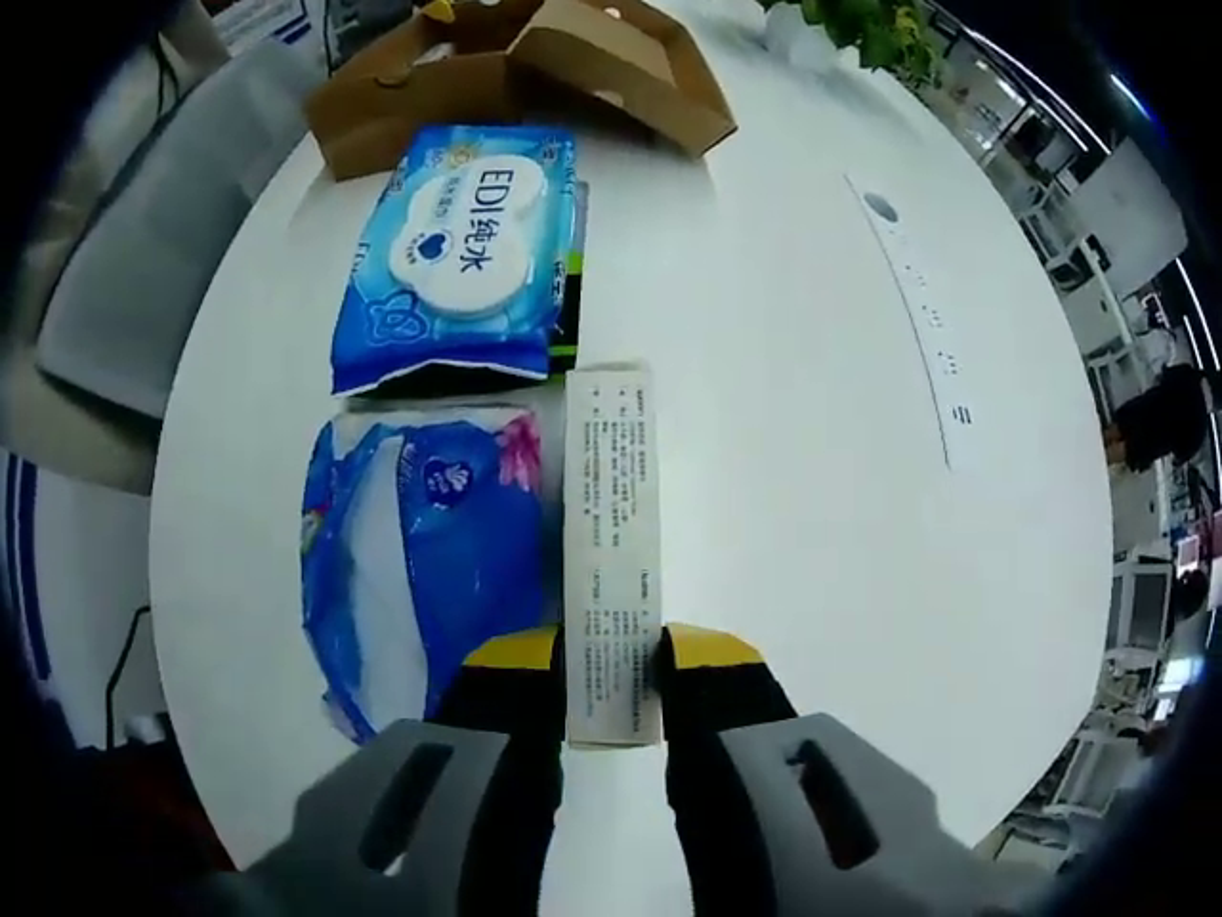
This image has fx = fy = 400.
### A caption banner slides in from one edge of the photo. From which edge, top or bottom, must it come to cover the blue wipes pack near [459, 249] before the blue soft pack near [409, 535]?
top

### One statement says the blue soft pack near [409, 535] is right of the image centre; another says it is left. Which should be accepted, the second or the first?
the second

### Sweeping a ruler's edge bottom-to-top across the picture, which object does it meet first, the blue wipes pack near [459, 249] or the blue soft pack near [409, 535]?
the blue soft pack

